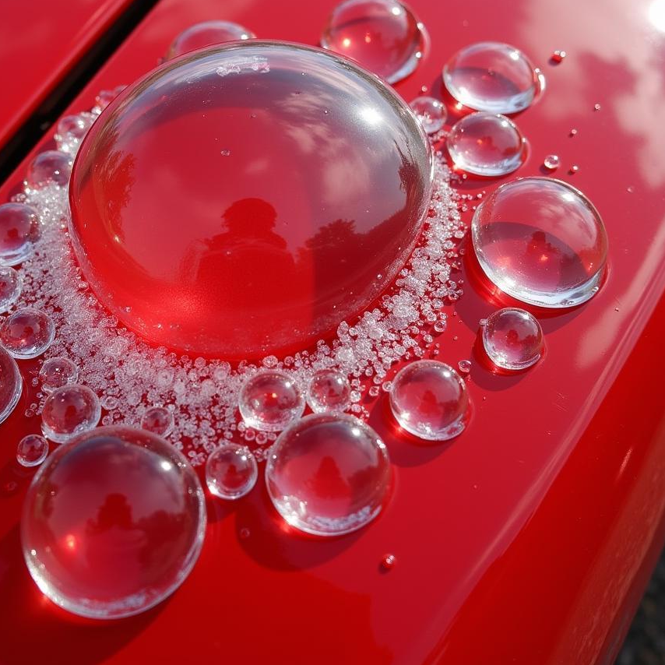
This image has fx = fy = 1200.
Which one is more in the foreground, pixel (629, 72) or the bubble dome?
The bubble dome.
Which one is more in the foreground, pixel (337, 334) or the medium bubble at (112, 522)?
The medium bubble at (112, 522).
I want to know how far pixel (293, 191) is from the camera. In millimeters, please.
195 mm.
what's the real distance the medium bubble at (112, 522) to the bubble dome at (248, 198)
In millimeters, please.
55 mm.
